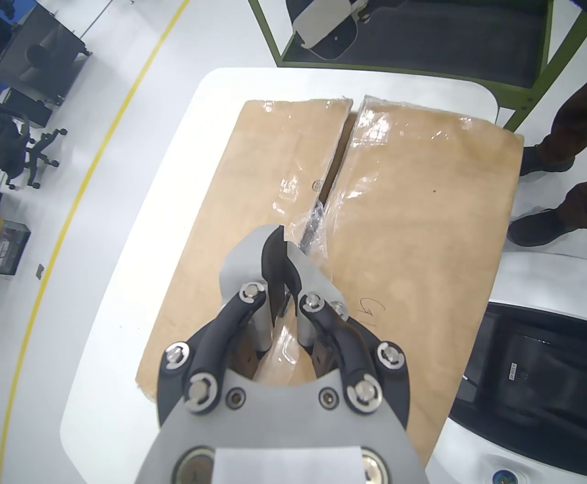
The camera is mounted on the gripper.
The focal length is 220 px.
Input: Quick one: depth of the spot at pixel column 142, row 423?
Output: 15.1 inches
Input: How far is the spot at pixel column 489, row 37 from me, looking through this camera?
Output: 19.1 inches
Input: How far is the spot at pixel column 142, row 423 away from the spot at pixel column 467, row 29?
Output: 47.2 inches
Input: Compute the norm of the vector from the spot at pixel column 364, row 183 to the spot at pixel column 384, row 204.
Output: 0.9 inches
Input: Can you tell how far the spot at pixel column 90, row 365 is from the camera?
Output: 17.8 inches
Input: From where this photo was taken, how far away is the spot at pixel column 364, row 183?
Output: 6.4 inches
